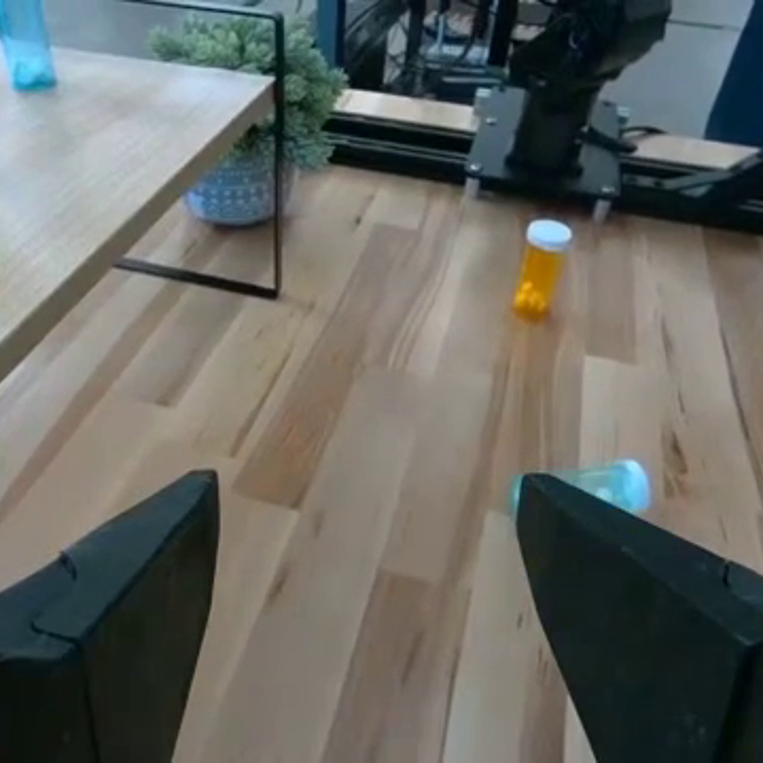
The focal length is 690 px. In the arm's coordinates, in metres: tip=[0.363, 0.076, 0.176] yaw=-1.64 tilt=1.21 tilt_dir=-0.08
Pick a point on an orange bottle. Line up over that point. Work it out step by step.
Orange bottle: pixel (549, 234)
Going straight down, the gripper lands: below the image
Error right in the image ≈ 0.135 m
Error up in the image ≈ 0.316 m
Image right, in the arm's axes = (cos(yaw), sin(yaw)) = (cos(-1.64), sin(-1.64)) = (-0.069, -0.998)
Image up, in the arm's axes = (-sin(yaw), cos(yaw)) = (0.998, -0.069)
Move = error right * image right + error up * image up = 0.135 * (-0.069, -0.998) + 0.316 * (0.998, -0.069) = (0.306, -0.157) m
Target = tip + move = (0.363, 0.076) + (0.306, -0.157) = (0.669, -0.081) m
Length of the move = sqrt(0.306^2 + (-0.157)^2) = 0.344 m
Lined up before moving (within 0.02 m)? 0.344 >= 0.02, so no
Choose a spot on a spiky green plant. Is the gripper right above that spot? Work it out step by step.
Spiky green plant: pixel (227, 43)
Going straight down, the gripper lands: below the image
Error right in the image ≈ -0.070 m
Error up in the image ≈ 0.423 m
Image right, in the arm's axes = (cos(yaw), sin(yaw)) = (cos(-1.64), sin(-1.64)) = (-0.069, -0.998)
Image up, in the arm's axes = (-sin(yaw), cos(yaw)) = (0.998, -0.069)
Move = error right * image right + error up * image up = -0.070 * (-0.069, -0.998) + 0.423 * (0.998, -0.069) = (0.427, 0.041) m
Target = tip + move = (0.363, 0.076) + (0.427, 0.041) = (0.790, 0.117) m
Length of the move = sqrt(0.427^2 + 0.041^2) = 0.429 m
Lined up (within 0.02 m)? 0.429 >= 0.02, so no
